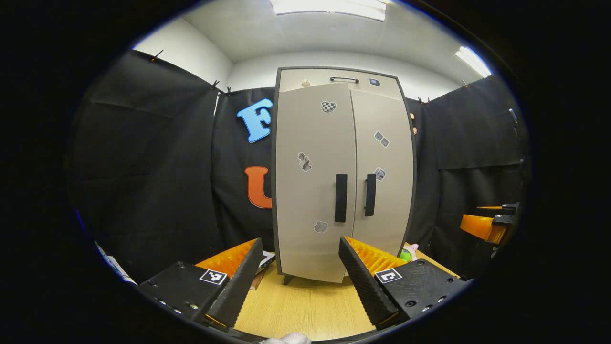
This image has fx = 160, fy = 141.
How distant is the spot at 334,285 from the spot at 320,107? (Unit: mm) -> About 797 millimetres
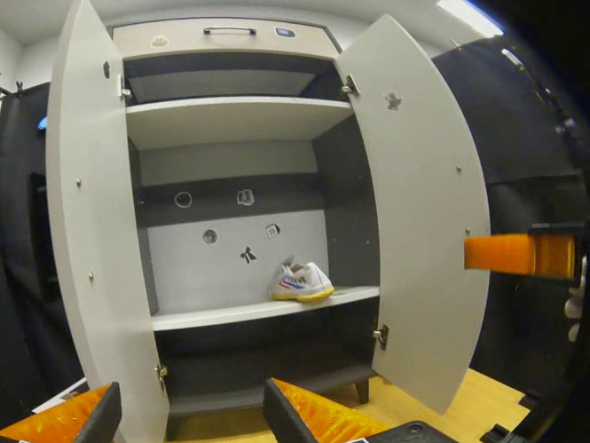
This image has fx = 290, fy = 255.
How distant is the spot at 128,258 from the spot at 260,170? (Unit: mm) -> About 505 millimetres
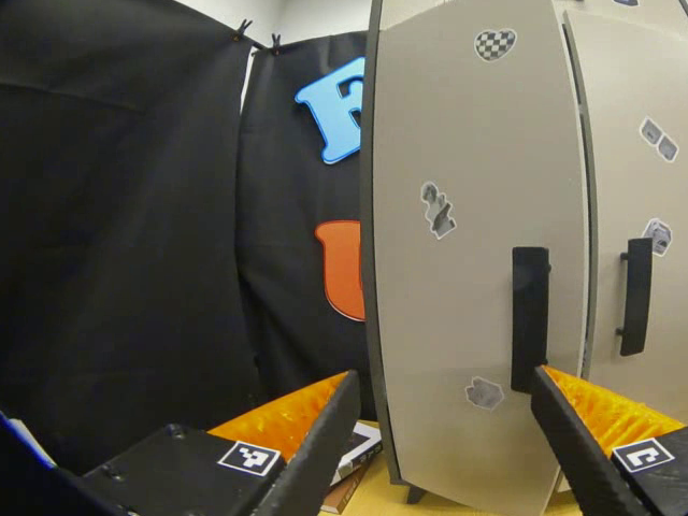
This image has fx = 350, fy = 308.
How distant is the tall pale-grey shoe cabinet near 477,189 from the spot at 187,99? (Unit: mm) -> About 872 millimetres
